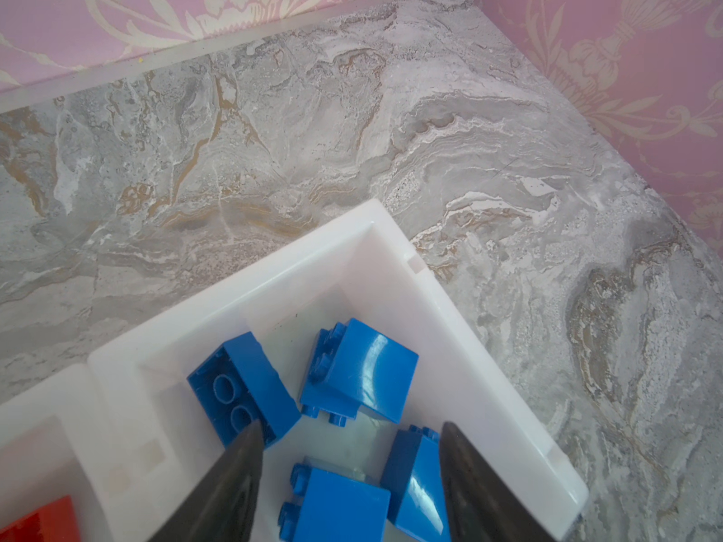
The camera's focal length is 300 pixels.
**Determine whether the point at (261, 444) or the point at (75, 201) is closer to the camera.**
The point at (261, 444)

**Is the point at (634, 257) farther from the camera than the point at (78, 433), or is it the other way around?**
The point at (634, 257)

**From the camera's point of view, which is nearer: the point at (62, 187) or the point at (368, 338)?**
The point at (368, 338)

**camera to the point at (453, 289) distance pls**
9.0 inches

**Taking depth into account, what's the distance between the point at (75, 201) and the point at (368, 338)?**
7.6 inches

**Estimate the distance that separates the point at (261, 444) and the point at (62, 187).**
7.9 inches

